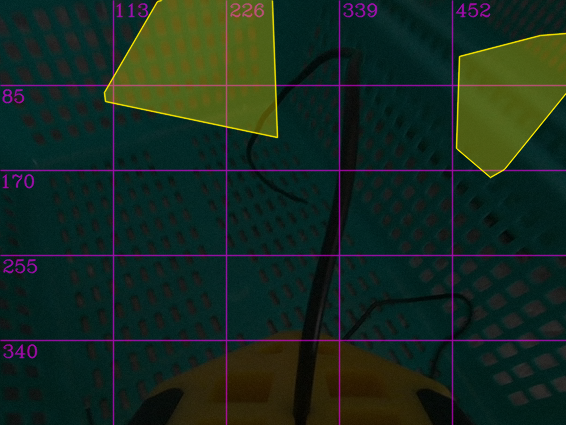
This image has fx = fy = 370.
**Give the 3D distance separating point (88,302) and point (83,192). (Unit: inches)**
~3.2 inches

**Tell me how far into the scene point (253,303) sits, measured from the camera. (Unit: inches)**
~8.3 inches

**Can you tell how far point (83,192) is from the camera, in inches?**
~9.6 inches

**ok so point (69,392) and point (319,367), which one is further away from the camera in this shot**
point (69,392)

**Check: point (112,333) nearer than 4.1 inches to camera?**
no

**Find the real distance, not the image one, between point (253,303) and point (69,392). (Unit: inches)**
~3.9 inches

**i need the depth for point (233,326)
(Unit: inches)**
~7.9 inches

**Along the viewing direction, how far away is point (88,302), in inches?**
~7.9 inches

